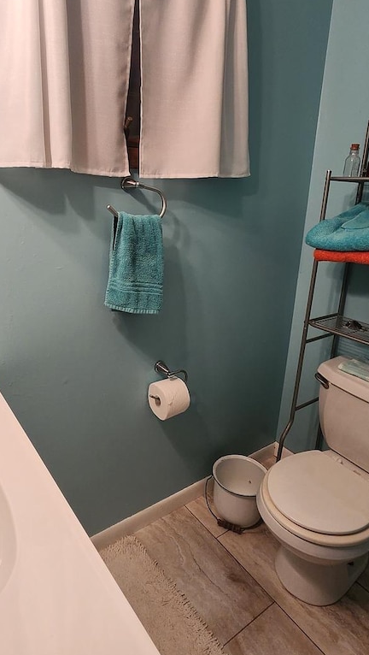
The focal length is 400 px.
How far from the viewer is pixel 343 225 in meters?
1.40

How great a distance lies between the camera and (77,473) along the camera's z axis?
4.72 ft

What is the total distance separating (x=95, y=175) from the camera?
1087mm

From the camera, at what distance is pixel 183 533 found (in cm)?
175

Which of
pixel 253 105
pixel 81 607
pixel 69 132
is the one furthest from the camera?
pixel 253 105

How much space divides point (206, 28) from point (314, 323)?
109cm

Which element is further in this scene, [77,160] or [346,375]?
[346,375]

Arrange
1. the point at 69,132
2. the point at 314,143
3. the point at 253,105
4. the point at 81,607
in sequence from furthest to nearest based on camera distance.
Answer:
1. the point at 314,143
2. the point at 253,105
3. the point at 69,132
4. the point at 81,607

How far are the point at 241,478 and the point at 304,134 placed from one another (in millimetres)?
1535

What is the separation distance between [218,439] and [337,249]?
101 centimetres

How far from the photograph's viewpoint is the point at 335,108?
1582mm

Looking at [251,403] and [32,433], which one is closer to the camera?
[32,433]

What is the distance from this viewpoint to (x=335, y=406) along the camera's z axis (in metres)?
1.59

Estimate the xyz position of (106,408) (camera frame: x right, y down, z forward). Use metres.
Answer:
(-0.28, 0.27, 1.42)

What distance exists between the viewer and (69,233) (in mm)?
1106

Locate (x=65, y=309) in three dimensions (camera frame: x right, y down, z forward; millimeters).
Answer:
(-362, -58, 1184)

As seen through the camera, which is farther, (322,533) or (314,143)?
(314,143)

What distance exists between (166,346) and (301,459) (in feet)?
2.14

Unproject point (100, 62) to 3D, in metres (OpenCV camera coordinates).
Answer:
(-0.22, -0.70, 0.97)

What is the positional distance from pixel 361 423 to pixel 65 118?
138 centimetres

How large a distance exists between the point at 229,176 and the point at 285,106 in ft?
1.54

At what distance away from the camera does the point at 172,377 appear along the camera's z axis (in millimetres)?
1497

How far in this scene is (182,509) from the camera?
186 centimetres
